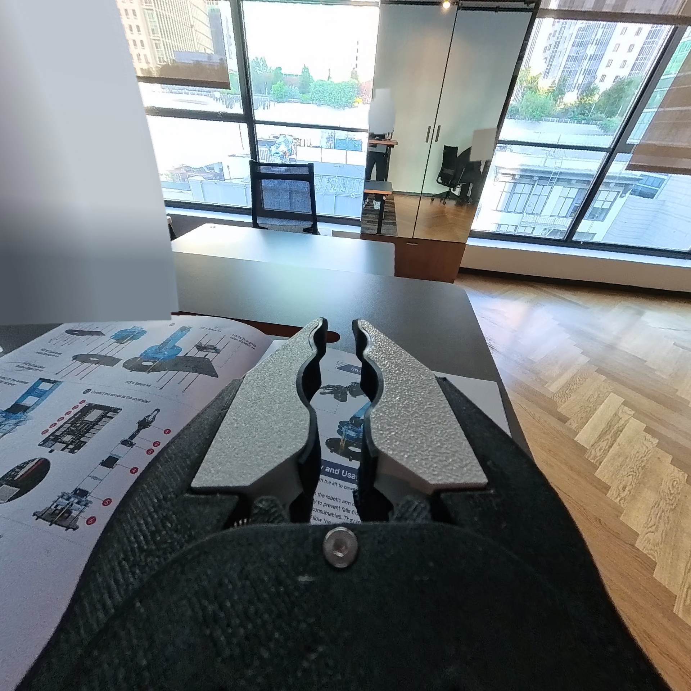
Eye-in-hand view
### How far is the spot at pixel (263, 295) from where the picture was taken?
35.9 cm

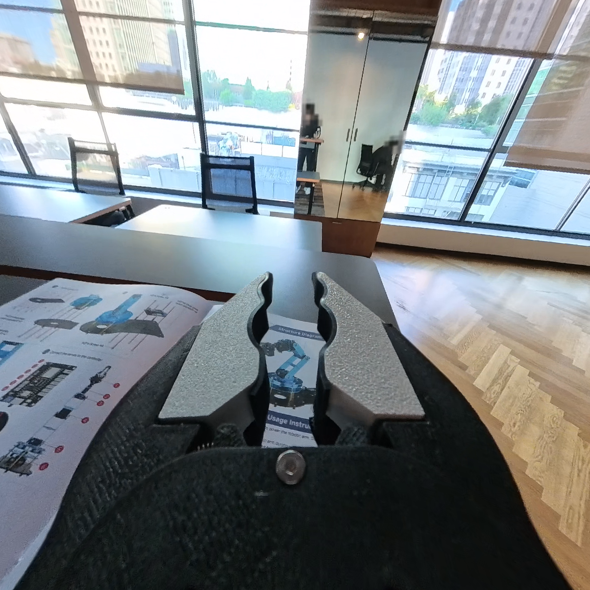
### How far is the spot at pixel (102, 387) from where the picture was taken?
18.2 cm

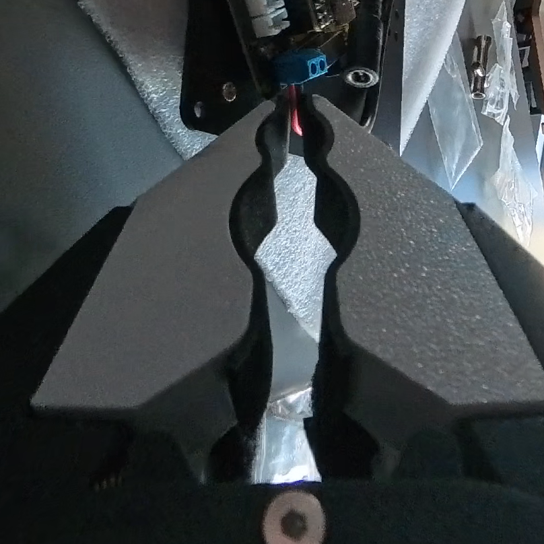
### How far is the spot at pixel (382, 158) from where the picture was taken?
10.4 cm

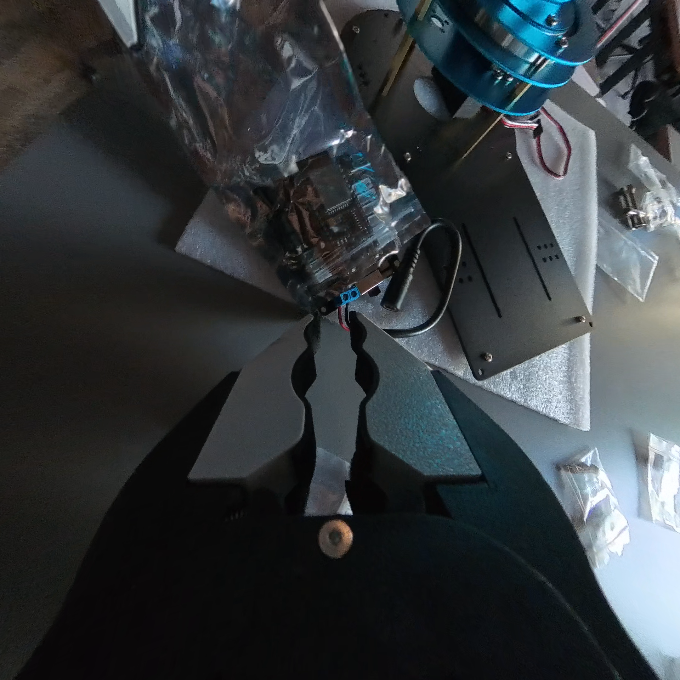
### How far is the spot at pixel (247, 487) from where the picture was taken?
6.3 cm

